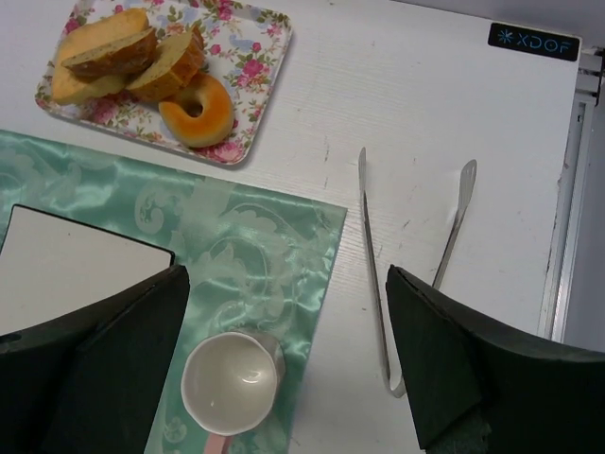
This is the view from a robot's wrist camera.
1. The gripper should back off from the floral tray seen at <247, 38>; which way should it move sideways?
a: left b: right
b
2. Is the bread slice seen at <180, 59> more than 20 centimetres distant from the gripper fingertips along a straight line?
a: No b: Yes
b
